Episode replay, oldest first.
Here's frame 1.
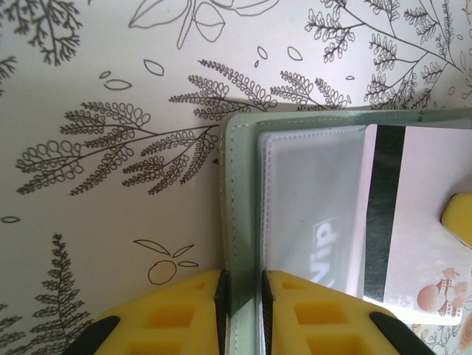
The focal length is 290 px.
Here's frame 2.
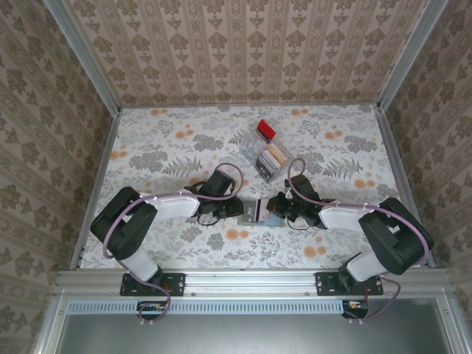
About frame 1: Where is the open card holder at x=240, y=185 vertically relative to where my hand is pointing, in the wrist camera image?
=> up: 3.1 centimeters
